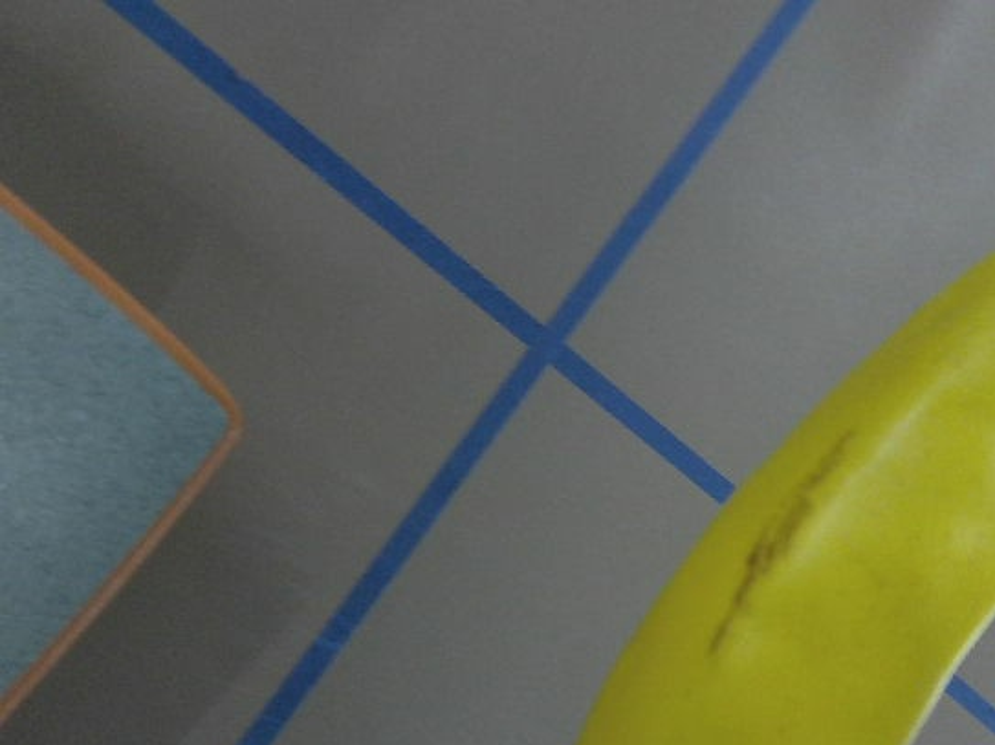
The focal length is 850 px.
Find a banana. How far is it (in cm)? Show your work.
Position in the image: (759, 712)
Opposite edges: (755, 473), (985, 627)
Size in pixels = sqrt((985 - 755)**2 + (627 - 473)**2) = 277 px
Physical size ~ 3.8 cm
Distance from the camera = focal length * physical size / size in pixels = 850 * 3.8 / 277 = 11.7 cm
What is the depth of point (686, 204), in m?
0.337
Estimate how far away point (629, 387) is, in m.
0.340
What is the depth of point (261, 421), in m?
0.296
